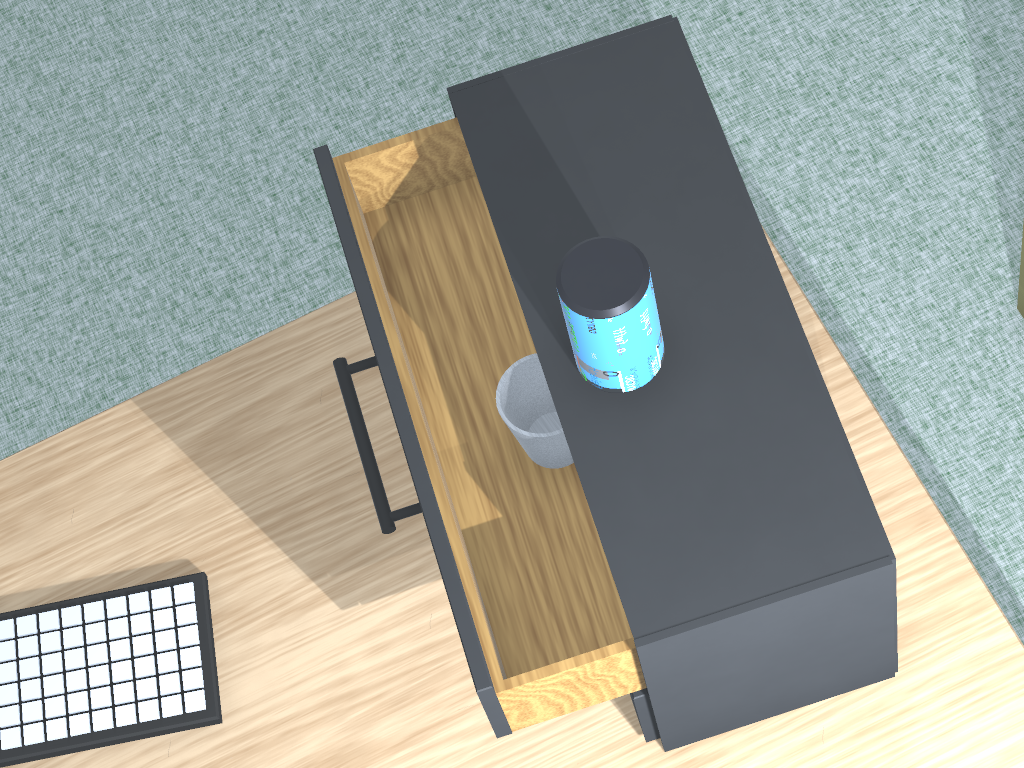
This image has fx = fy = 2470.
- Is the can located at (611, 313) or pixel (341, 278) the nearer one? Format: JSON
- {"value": "can located at (611, 313)"}
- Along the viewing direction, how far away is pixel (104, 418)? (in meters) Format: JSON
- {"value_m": 2.1}
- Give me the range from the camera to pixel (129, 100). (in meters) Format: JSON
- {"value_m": 3.1}
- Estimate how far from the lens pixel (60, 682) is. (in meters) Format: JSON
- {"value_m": 2.0}
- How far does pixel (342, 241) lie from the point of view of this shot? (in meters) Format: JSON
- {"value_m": 1.9}
